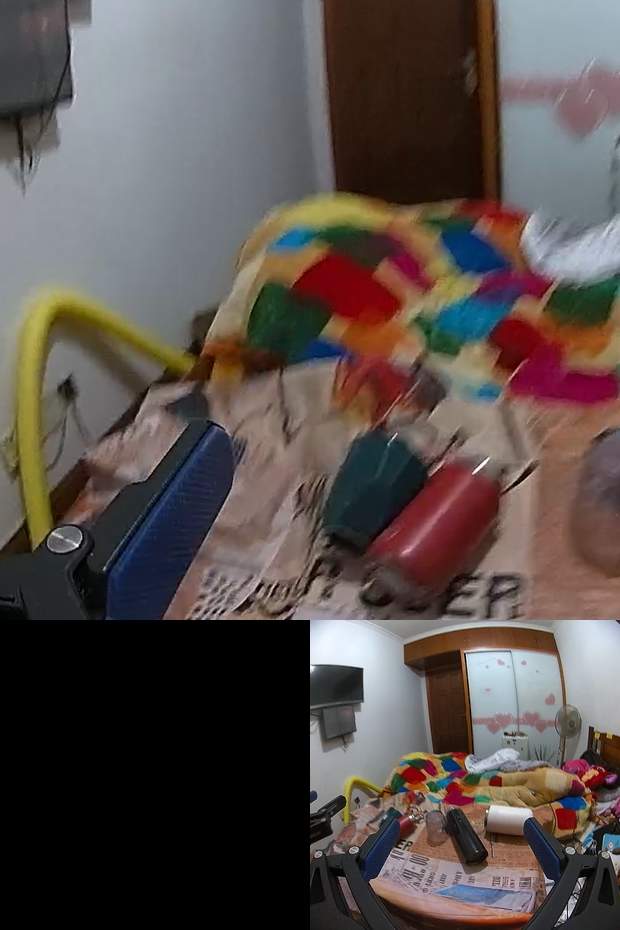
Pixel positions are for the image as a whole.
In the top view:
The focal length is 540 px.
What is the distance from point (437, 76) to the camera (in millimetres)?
2593

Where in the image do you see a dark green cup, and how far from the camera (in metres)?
[375,480], 0.395 metres

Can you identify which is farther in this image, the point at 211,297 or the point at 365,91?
the point at 365,91

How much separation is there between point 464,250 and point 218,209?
4.187ft

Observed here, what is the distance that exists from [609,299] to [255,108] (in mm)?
1929

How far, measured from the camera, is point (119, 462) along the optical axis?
2.084 feet

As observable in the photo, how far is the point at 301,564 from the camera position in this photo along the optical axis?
0.407 m

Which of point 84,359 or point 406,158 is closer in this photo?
point 84,359

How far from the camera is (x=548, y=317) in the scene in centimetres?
82.4

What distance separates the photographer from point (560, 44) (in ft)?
5.872

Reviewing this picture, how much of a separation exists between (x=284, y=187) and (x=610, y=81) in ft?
5.315

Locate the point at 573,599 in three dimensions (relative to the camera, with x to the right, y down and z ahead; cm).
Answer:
(17.1, 21.1, 30.9)

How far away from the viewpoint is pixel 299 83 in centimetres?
272.4

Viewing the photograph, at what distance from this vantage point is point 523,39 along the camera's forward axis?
1.842 metres

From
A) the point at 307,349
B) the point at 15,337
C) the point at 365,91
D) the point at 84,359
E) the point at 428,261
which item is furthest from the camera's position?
the point at 365,91

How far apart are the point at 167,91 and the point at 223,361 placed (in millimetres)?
1174

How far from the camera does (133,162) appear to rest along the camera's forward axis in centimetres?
160.4

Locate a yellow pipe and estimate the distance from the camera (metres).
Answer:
(30, 390), 1.159 metres

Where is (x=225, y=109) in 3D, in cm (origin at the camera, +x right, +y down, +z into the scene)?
(-37.6, -79.6, 209.6)

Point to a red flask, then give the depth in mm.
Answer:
(436, 523), 355 mm
